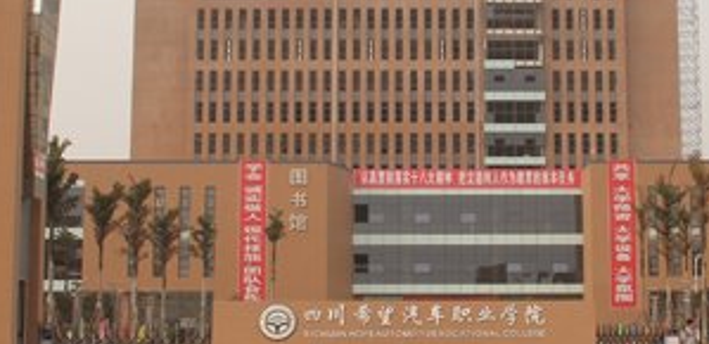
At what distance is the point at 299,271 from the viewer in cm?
7317

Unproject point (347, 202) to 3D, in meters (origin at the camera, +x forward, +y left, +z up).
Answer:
(79.07, 0.40, -1.83)

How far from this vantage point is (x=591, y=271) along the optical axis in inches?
2739

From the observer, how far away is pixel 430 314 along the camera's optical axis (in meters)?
32.2

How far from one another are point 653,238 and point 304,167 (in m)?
19.7

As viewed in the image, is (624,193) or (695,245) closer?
(624,193)

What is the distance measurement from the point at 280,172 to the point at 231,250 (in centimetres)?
513

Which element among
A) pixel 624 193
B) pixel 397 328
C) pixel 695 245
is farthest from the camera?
pixel 695 245

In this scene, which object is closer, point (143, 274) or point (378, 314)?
point (378, 314)

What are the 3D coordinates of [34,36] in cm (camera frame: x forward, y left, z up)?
(3108, 736, 311)

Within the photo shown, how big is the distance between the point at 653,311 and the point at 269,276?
2217 centimetres

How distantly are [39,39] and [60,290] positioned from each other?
153 feet

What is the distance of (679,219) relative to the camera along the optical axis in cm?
5479

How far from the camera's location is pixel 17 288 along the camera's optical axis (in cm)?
3024

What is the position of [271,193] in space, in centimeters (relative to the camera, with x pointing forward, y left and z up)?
(7311, 451, -117)

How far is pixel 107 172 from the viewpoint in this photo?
235ft

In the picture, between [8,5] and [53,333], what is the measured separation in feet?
25.2

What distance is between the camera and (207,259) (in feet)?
238

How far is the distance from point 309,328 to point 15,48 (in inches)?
374

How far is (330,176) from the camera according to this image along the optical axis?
75.0 meters

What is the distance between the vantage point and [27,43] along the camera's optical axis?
102 ft

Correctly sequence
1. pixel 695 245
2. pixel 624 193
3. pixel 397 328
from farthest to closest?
1. pixel 695 245
2. pixel 624 193
3. pixel 397 328

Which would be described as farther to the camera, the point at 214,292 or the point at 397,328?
the point at 214,292
